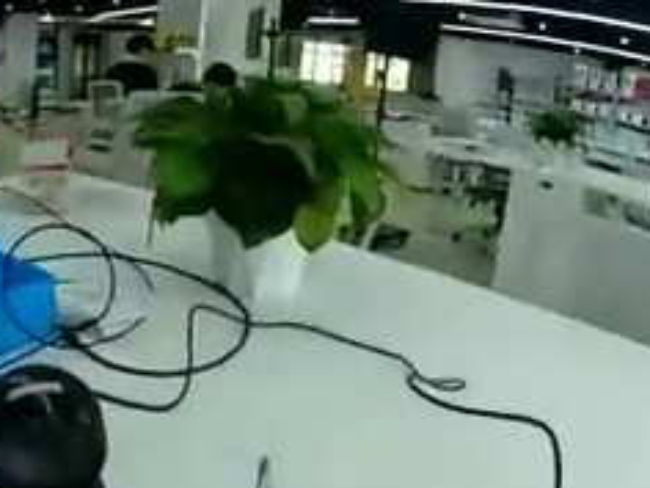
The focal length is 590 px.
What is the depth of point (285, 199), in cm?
69.9
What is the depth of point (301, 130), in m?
0.666
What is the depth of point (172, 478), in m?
0.468
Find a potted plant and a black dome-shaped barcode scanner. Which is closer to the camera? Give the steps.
Potted plant: at (282, 169), depth: about 68.0 cm
Black dome-shaped barcode scanner: at (37, 417), depth: about 32.6 cm
Comparison: 32.6 < 68.0
Closer to the camera: black dome-shaped barcode scanner
